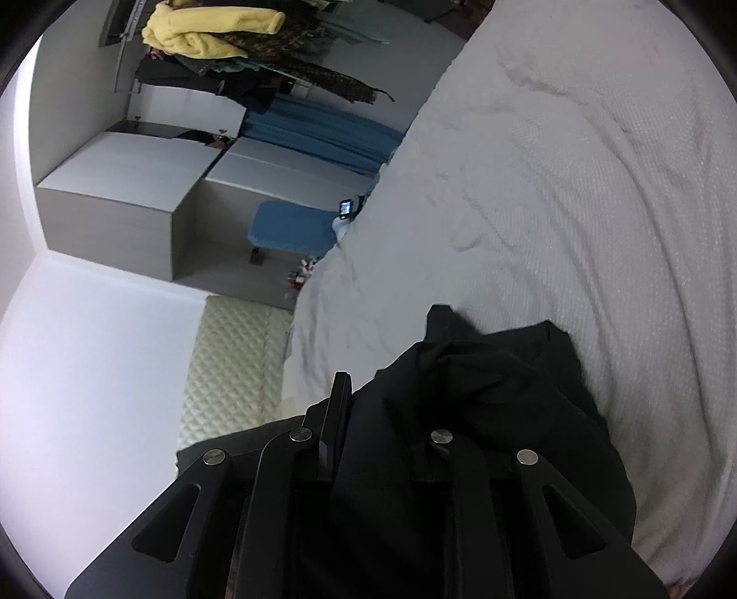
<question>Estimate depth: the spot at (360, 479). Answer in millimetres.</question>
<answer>I'd say 70 mm.</answer>
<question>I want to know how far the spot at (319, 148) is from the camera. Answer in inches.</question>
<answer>Close to 73.9 in.</answer>
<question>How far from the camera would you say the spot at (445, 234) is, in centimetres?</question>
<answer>I'd say 46.5 cm.</answer>
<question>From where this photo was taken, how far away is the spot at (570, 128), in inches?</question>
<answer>The depth is 9.2 in.</answer>
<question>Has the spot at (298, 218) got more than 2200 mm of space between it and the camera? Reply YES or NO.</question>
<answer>NO</answer>
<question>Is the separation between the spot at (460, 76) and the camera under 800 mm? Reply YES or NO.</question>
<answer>YES</answer>
